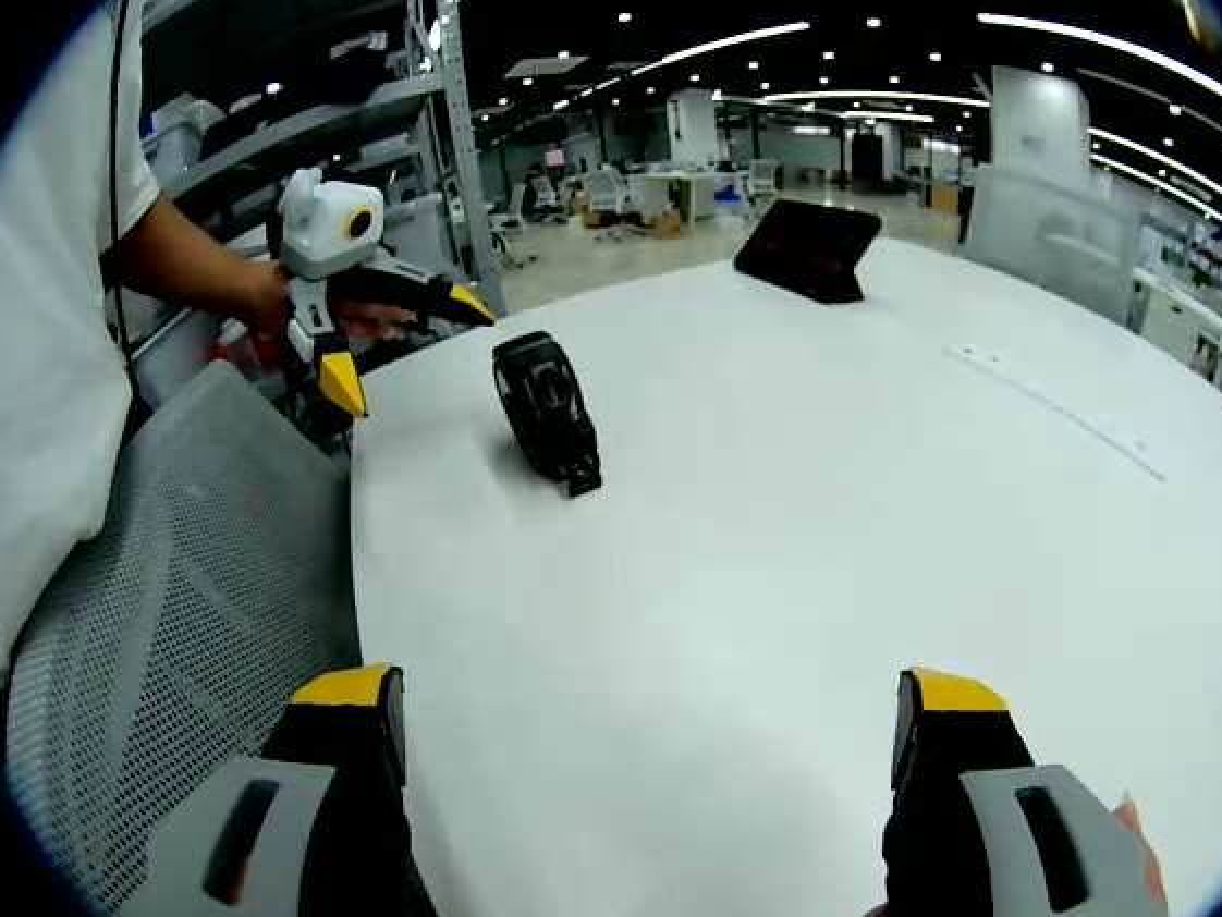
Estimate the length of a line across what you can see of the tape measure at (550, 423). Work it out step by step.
Physical size: about 11.4 cm
Opposite edges: (519, 336), (577, 495)
Size in pixels = sqrt((577 - 519)^2 + (495 - 336)^2) = 169 px
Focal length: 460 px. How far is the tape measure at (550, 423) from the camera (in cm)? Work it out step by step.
Depth = focal length * physical size / size in pixels = 460 * 11.4 / 169 = 31.0 cm
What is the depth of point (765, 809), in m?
0.134
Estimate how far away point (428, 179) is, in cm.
127.3
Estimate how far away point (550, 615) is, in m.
0.221
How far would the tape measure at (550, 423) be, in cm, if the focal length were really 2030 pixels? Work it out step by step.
Depth = focal length * physical size / size in pixels = 2030 * 11.4 / 169 = 136.9 cm
